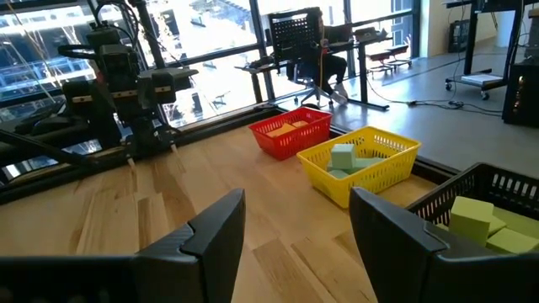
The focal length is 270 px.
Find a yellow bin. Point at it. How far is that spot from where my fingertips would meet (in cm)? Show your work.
Where the fingertips would meet: pixel (301, 199), depth ~ 10.9 cm
Yellow bin: pixel (379, 143), depth ~ 46.5 cm
Forward = object depth - fingertip depth = 46.5 - 10.9 = 35.6 cm
Right of the fingertips ~ 16.8 cm
Down from the fingertips ~ -3.4 cm
Total distance = sqrt(forward**2 + right**2 + down**2) = sqrt(35.6**2 + 16.8**2 + (-3.4)**2) = 39.5 cm
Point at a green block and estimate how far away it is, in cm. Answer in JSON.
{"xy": [470, 210], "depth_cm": 25.1}
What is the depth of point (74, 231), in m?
0.453
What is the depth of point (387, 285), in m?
0.077
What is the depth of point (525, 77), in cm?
214.3
